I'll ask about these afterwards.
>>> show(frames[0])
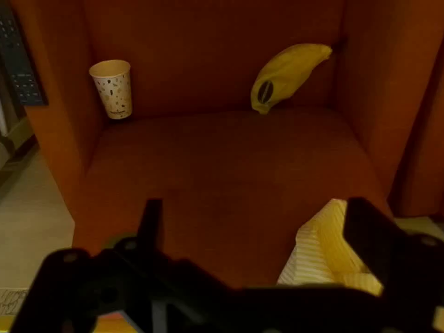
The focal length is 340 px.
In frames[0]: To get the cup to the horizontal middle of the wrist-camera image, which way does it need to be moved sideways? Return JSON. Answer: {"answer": "right"}
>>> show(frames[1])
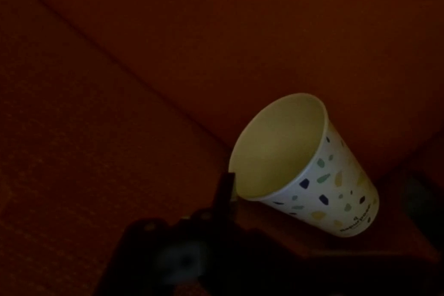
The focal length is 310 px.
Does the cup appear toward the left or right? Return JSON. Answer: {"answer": "right"}
